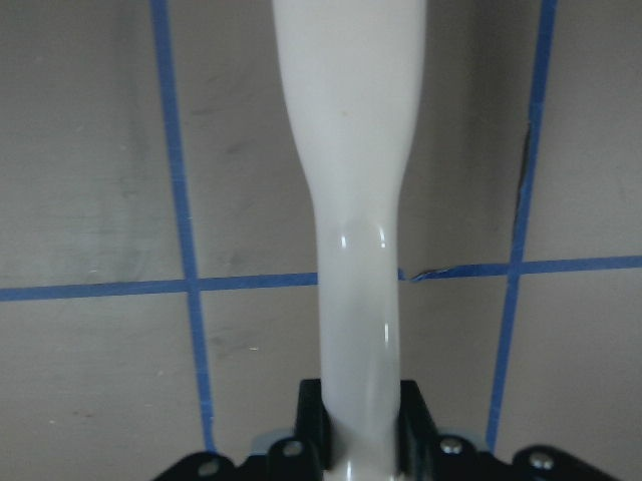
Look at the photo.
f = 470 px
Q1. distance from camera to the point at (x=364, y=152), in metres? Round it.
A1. About 0.13 metres.

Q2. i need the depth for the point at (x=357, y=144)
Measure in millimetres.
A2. About 125 millimetres.

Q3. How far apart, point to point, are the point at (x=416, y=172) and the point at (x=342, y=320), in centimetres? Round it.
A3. About 21 centimetres.

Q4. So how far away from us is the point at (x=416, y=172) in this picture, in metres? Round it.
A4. About 0.32 metres.

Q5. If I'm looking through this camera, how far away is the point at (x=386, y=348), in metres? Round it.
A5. About 0.13 metres.

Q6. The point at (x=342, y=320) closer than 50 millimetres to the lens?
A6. No.

